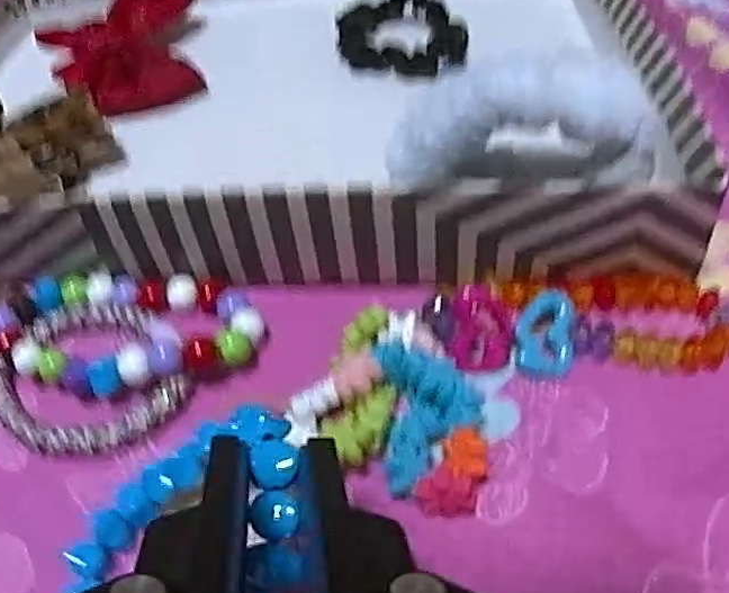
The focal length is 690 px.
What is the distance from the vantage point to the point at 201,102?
0.282 m

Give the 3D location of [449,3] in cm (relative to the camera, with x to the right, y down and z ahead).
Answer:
(4.7, -14.8, 32.8)

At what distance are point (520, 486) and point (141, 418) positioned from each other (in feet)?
0.314

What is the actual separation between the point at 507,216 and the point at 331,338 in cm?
5.8

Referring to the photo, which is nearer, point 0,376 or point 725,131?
point 0,376

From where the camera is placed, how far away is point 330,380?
0.168m

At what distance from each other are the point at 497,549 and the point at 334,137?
16.5 cm

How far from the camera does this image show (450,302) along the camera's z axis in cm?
18.5

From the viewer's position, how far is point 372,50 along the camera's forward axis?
0.949 ft

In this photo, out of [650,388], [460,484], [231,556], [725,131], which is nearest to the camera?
[231,556]

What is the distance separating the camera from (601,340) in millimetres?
176

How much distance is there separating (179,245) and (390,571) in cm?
13.1

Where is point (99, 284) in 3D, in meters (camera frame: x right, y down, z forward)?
(-0.081, -0.004, 0.201)

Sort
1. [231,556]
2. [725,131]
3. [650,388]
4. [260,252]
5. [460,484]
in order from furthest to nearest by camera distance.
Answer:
[725,131]
[260,252]
[650,388]
[460,484]
[231,556]

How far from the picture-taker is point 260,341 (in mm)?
191

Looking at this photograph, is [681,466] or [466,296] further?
[466,296]

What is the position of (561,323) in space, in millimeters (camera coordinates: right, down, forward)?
(53, 7, 179)

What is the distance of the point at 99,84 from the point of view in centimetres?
27.9

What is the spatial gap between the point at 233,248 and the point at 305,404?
53mm

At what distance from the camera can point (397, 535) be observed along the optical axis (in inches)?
3.71

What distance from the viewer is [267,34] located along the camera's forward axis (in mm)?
322

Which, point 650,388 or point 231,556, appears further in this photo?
point 650,388

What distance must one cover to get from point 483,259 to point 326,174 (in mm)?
77
